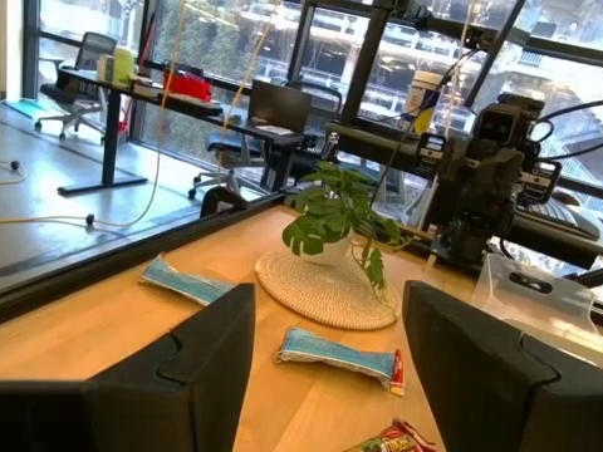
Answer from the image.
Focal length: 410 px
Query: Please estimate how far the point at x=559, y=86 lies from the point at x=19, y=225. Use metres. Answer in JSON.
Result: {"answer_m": 3.33}
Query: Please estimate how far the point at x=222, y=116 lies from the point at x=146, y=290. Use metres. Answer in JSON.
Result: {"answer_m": 1.90}
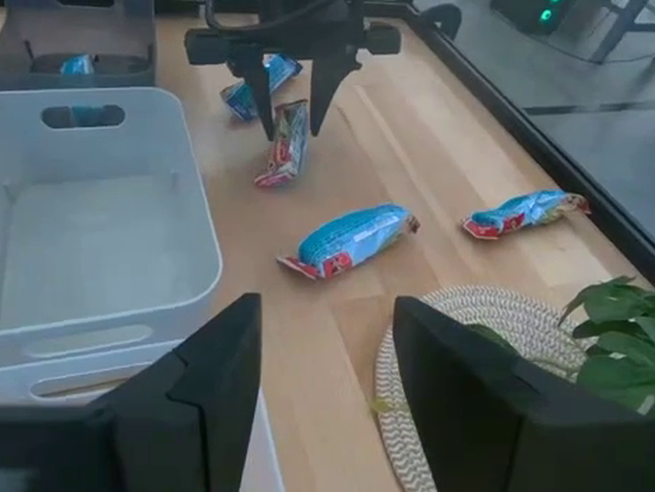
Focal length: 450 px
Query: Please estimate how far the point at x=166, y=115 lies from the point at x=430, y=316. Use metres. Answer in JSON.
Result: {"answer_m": 0.30}
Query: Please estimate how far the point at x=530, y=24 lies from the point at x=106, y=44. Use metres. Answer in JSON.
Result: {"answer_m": 3.54}
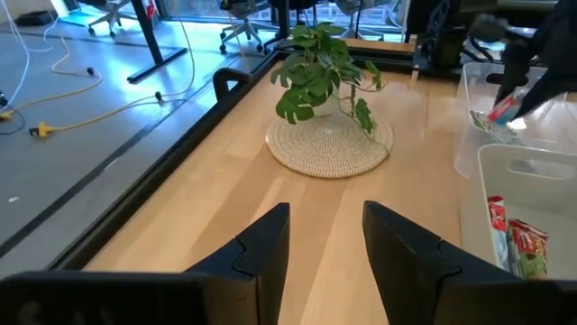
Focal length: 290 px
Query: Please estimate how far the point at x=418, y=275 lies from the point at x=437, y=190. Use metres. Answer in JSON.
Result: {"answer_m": 0.35}
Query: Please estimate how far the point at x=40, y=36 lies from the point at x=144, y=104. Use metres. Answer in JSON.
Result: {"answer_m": 2.54}
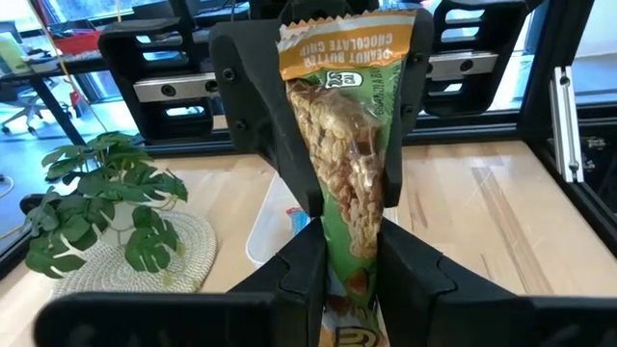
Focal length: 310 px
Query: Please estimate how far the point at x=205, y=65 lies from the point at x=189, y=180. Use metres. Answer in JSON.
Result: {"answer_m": 0.42}
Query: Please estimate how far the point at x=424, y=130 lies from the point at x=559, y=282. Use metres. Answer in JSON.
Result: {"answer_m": 0.29}
